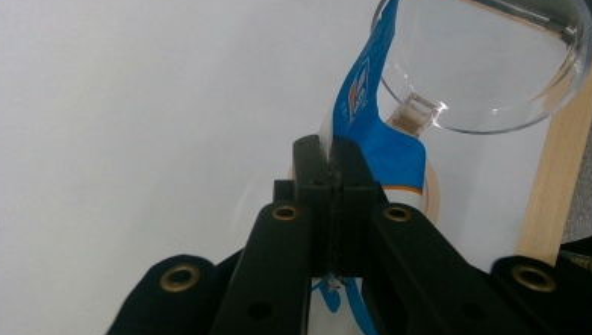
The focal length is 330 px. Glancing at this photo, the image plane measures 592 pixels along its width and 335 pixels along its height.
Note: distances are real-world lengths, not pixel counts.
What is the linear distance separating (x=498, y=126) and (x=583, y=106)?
24.2 centimetres

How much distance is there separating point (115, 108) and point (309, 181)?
0.249 meters

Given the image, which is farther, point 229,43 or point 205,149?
point 229,43

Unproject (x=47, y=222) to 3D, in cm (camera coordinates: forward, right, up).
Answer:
(25.3, -19.1, -4.2)

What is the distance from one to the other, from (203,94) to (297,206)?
8.88 inches

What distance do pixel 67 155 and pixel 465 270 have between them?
0.987 ft

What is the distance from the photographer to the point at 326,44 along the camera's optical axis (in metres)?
0.296

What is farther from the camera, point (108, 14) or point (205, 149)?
point (108, 14)

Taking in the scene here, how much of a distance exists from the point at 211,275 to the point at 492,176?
0.275 meters

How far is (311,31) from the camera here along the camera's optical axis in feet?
0.984

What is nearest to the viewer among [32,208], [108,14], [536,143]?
[32,208]

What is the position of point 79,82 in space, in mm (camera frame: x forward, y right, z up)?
(284, -186, 73)

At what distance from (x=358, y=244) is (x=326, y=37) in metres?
0.251

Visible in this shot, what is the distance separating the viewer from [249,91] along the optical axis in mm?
284

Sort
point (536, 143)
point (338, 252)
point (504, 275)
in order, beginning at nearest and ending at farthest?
point (504, 275) < point (338, 252) < point (536, 143)

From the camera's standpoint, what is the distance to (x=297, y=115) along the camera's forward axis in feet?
0.914

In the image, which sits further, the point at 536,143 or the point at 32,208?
the point at 536,143

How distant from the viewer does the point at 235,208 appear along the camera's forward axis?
0.258 m

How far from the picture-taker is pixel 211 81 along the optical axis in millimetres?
286

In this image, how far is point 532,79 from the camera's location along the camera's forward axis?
11.35 inches

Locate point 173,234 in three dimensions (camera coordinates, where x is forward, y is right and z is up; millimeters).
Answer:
(252, -94, -51)

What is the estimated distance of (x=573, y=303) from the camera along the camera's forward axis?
2.17 inches

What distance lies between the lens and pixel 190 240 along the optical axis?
251mm
